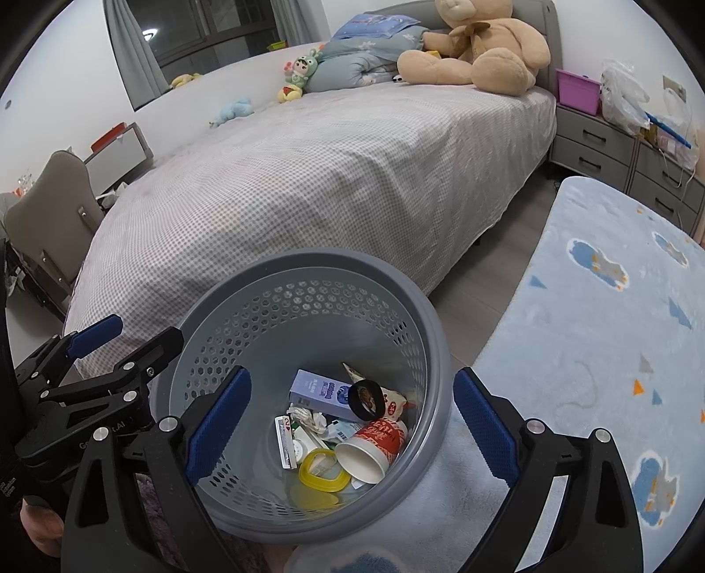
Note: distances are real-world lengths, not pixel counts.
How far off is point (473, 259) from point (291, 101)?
1218 mm

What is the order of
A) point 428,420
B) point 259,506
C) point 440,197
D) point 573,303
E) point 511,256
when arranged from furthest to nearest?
1. point 511,256
2. point 440,197
3. point 573,303
4. point 259,506
5. point 428,420

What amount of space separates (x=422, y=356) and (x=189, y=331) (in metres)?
0.232

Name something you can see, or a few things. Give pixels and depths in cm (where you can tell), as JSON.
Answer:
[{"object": "purple box", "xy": [317, 388], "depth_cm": 36.9}, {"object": "teddy bear", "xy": [485, 48]}]

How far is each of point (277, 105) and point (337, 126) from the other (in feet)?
3.565

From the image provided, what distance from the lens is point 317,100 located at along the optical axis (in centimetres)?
88.2

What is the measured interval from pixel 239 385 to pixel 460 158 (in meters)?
0.582

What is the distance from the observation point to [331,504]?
29.6cm

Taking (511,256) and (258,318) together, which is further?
(511,256)

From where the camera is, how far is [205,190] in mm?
354

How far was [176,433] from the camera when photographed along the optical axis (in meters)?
0.062

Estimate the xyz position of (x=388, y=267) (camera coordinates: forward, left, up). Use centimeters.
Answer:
(23.2, -3.1, 2.4)

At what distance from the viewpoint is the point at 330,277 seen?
28.2cm

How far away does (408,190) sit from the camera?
0.438 meters

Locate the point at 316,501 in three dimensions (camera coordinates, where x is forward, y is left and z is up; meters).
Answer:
(0.295, 0.052, -0.287)

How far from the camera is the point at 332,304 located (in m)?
0.313

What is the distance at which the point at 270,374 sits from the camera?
1.195 ft
